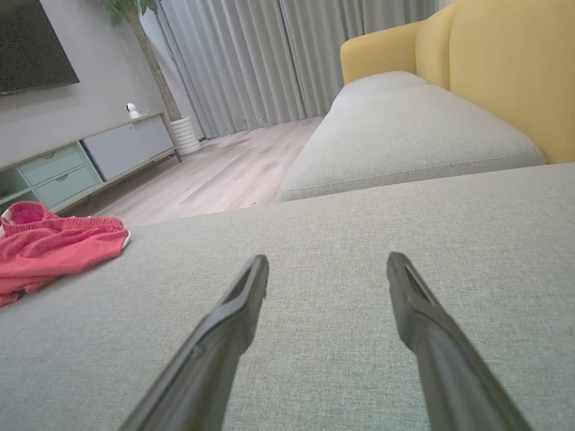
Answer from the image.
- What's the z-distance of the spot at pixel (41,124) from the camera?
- 237.3 cm or so.
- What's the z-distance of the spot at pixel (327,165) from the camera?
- 65.7 cm or so.
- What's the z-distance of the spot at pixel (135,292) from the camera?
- 33.2 cm or so.
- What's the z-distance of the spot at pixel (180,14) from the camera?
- 361.9 cm or so.
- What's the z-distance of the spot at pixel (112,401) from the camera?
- 21.5 cm or so.
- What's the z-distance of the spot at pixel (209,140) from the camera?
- 412.1 cm or so.
